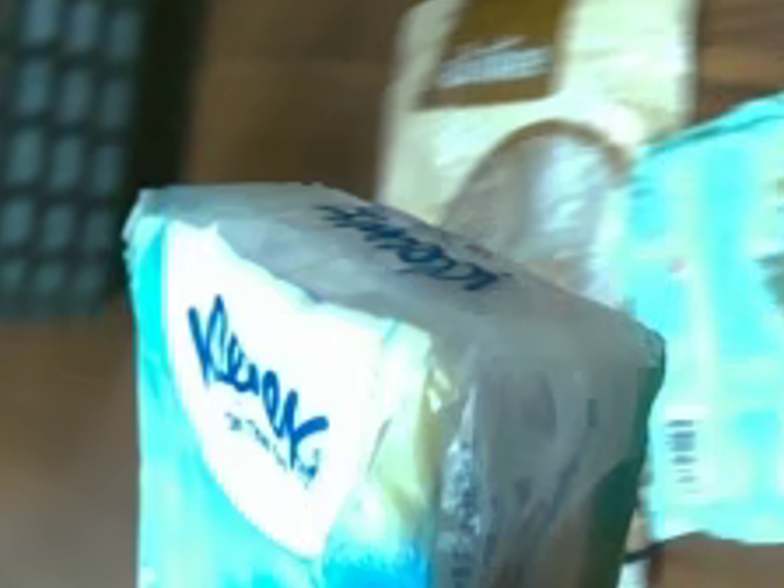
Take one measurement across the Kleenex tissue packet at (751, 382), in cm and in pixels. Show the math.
Real size: about 12.4 cm
Edge pixels: (728, 112), (766, 541)
Size in pixels = sqrt((766 - 728)^2 + (541 - 112)^2) = 431 px
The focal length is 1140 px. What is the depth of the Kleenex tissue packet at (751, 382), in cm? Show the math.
Distance = focal length * real size / size in pixels = 1140 * 12.4 / 431 = 32.8 cm
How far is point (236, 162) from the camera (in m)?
0.610
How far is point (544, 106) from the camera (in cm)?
39.6
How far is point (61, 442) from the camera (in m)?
0.776
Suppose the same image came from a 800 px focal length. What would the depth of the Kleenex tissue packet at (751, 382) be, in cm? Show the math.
Distance = focal length * real size / size in pixels = 800 * 12.4 / 431 = 23.0 cm
